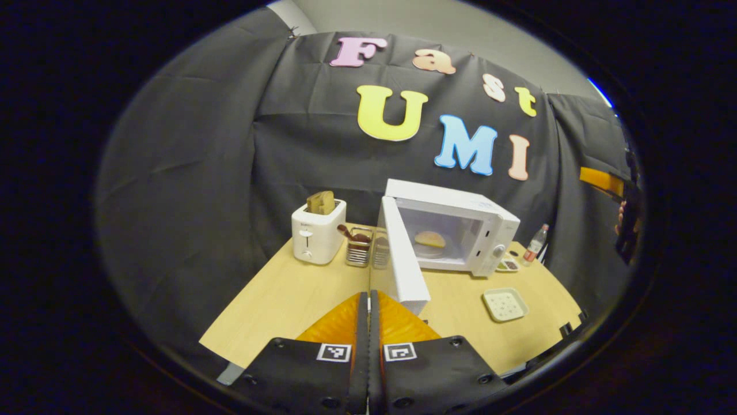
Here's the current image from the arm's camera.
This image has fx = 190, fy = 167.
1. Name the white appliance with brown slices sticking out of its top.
A toaster
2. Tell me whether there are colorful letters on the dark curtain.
Yes, there are.
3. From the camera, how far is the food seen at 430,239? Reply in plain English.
Looks like 25.4 in.
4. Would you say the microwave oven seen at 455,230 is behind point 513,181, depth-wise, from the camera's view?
No
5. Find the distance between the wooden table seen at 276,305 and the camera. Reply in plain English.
It's roughly 14.1 in from the lens.
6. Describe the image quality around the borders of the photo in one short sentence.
The borders are black, with a rounded fisheye view in the middle.
